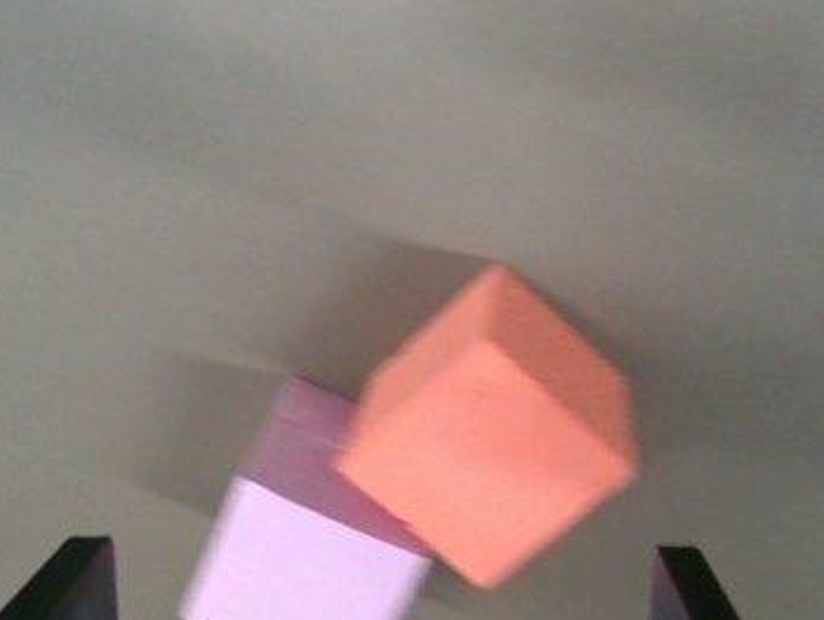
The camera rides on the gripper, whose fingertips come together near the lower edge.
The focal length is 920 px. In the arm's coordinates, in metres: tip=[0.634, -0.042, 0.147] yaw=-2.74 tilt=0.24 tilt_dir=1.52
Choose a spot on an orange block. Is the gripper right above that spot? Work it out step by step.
Orange block: at (495, 425)
Going straight down, the gripper lands at: (444, 357)
Gap right in the picture ≈ 0.015 m
Gap up in the picture ≈ -0.017 m
Picture right, in the arm's axes = (cos(yaw), sin(yaw)) = (cos(-2.74), sin(-2.74)) = (-0.920, -0.391)
Picture up, in the arm's axes = (-sin(yaw), cos(yaw)) = (0.391, -0.920)
Move = gap right × picture right + gap up × picture up = 0.015 × (-0.920, -0.391) + (-0.017) × (0.391, -0.920) = (-0.020, 0.010) m
Target = tip + move = (0.634, -0.042) + (-0.020, 0.010) = (0.614, -0.032) m
Length of the move = √((-0.020)² + 0.010²) = 0.022 m
Lined up (within 0.02 m)? 0.022 ≥ 0.02, so no
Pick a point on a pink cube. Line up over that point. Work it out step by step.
Pink cube: at (307, 578)
Going straight down, the gripper lands at: (444, 357)
Gap right in the picture ≈ -0.042 m
Gap up in the picture ≈ -0.071 m
Picture right, in the arm's axes = (cos(yaw), sin(yaw)) = (cos(-2.74), sin(-2.74)) = (-0.920, -0.391)
Picture up, in the arm's axes = (-sin(yaw), cos(yaw)) = (0.391, -0.920)
Move = gap right × picture right + gap up × picture up = -0.042 × (-0.920, -0.391) + (-0.071) × (0.391, -0.920) = (0.011, 0.082) m
Target = tip + move = (0.634, -0.042) + (0.011, 0.082) = (0.645, 0.040) m
Length of the move = √(0.011² + 0.082²) = 0.083 m
Lined up before moving (within 0.02 m)? 0.083 ≥ 0.02, so no
